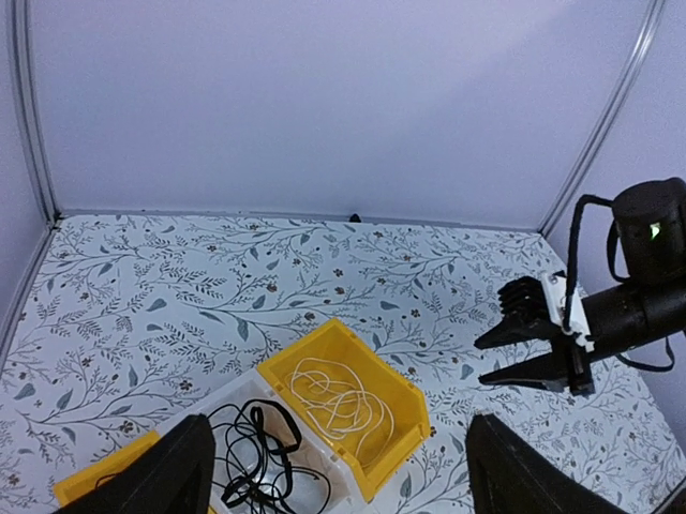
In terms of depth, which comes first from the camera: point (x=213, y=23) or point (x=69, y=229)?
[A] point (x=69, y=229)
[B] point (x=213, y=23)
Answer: [B]
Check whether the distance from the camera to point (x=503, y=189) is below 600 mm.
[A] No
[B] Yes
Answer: [A]
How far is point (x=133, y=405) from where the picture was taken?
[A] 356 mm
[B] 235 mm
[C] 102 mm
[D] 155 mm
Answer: [A]
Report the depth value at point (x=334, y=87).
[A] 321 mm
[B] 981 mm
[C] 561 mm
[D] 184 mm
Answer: [C]
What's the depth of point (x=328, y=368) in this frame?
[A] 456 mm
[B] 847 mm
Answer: [A]
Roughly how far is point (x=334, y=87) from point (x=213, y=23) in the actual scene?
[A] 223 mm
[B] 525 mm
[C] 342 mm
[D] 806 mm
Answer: [A]
